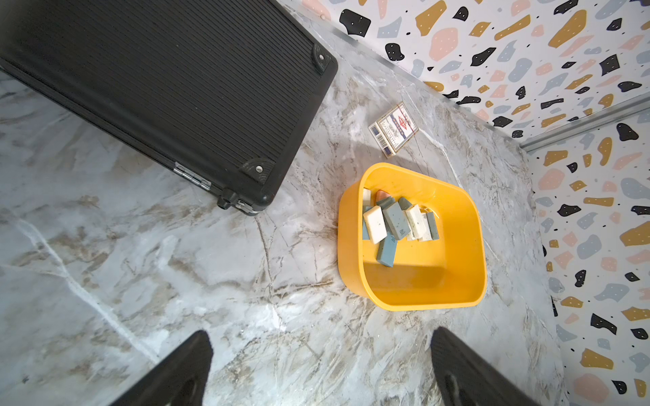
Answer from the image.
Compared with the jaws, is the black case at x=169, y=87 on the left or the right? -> Left.
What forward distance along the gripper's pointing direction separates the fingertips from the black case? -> ~0.147 meters.
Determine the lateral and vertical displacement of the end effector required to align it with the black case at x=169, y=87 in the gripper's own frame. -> Left: 0.125 meters, up: 0.088 meters.
